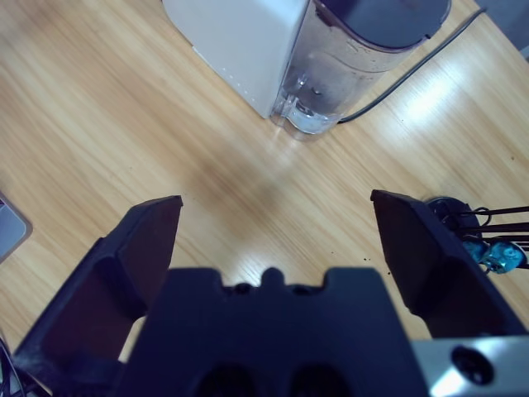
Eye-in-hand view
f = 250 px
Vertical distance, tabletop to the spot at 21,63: 0.0 cm
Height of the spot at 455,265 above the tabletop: 23.3 cm
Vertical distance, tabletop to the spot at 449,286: 23.0 cm
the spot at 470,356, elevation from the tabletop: 25.3 cm
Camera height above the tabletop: 29.4 cm
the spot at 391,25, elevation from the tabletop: 16.7 cm
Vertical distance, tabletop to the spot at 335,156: 0.0 cm
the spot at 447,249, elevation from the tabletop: 23.1 cm
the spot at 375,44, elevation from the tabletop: 16.6 cm
